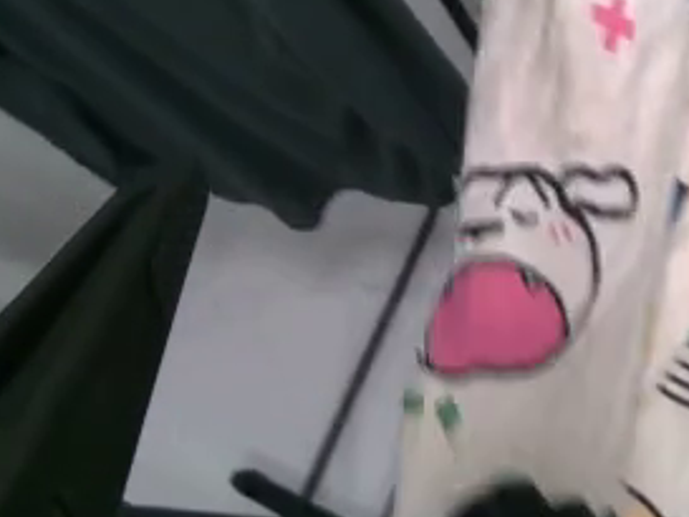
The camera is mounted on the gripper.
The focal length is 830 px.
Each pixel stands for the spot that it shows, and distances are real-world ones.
The vector from the spot at pixel x=218, y=162 to the spot at pixel x=372, y=64 has a length of 264 mm.
In this photo, of the spot at pixel x=218, y=162 and the spot at pixel x=1, y=13, the one closer to the camera is the spot at pixel x=1, y=13.
The spot at pixel x=374, y=409 is at a depth of 1305 mm.
Measured from the camera, the spot at pixel x=177, y=407 is 1487 mm away.
The z-distance from the camera to the spot at pixel x=160, y=124 is 858 mm.
The camera sees the spot at pixel x=372, y=64 at a depth of 687 mm.
